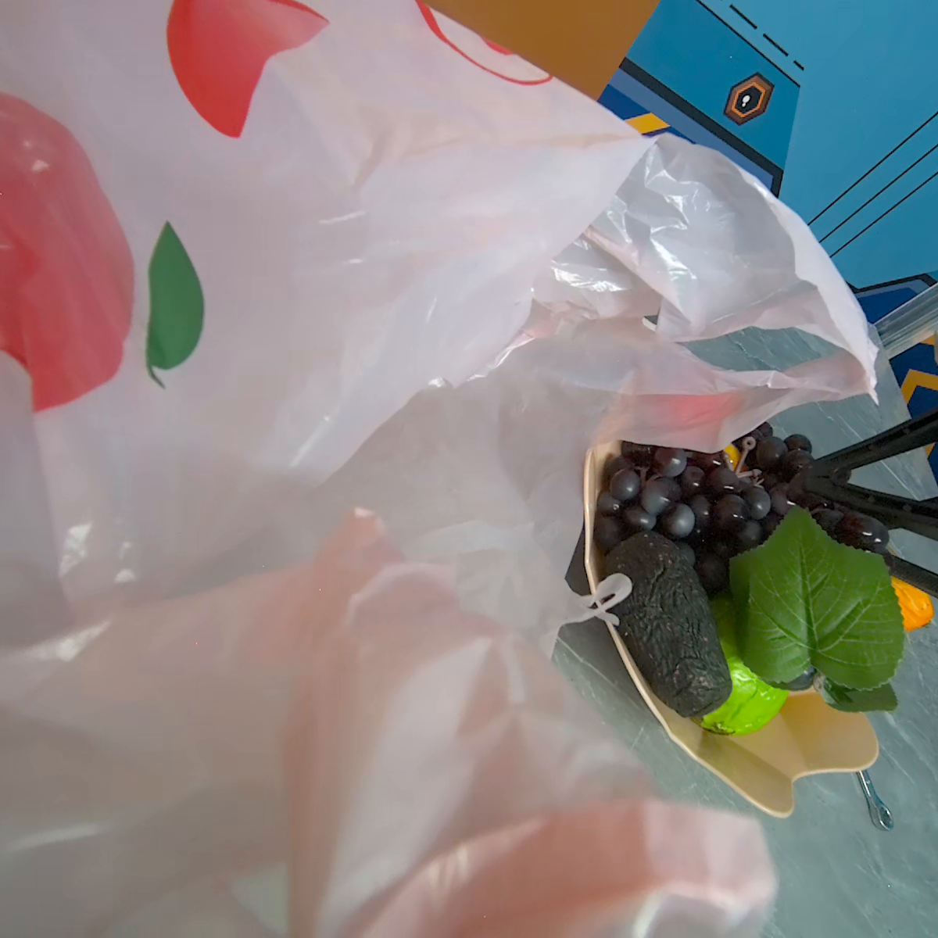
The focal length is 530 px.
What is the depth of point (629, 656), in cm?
26.7
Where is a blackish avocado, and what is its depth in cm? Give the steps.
Location: (671, 636)
Edge pixels: (627, 646), (709, 605)
Apparent size = √((709 - 627)² + (646 - 605)²) = 92 px
True size ≈ 4.5 cm
Depth = focal length · true size / apparent size = 530 · 4.5 / 92 = 25.9 cm
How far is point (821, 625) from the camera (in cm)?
24.3
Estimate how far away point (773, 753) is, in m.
0.309
